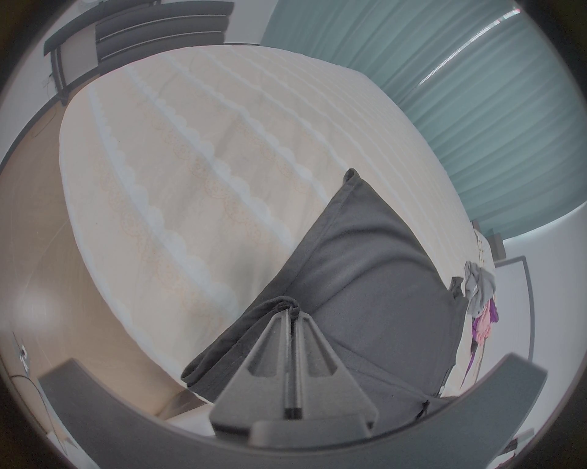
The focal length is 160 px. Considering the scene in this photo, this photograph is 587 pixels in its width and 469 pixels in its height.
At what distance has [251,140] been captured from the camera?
6.55 inches

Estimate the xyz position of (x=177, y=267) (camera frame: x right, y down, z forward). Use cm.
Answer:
(-9.0, 2.6, 10.5)

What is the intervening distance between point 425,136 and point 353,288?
1614 mm

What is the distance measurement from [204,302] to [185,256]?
0.129 ft

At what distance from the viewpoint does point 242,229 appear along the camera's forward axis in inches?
5.34

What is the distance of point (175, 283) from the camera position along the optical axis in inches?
4.01

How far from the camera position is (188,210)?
4.72 inches

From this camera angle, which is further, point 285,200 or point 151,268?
point 285,200

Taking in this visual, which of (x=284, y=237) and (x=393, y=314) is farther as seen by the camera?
(x=393, y=314)

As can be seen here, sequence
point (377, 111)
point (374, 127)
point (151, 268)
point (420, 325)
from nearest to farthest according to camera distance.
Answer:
point (151, 268) < point (420, 325) < point (374, 127) < point (377, 111)

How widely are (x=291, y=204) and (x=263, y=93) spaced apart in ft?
0.69

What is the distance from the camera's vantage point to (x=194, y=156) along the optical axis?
13.3cm

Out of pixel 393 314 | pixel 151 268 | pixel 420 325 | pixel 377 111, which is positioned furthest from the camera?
pixel 377 111

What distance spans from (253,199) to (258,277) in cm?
7.3

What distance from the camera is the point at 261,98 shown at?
0.20 meters

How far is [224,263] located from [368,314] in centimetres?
16.4

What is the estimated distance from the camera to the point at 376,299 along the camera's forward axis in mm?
171

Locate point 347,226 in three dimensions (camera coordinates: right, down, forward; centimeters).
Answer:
(6.4, -1.0, 17.9)

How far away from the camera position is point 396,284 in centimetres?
19.5

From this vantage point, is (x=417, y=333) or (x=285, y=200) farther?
(x=417, y=333)

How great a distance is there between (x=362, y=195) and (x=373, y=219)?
0.121 feet

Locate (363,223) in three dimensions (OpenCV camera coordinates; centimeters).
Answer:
(8.9, -1.4, 19.0)

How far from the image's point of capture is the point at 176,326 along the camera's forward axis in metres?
0.09
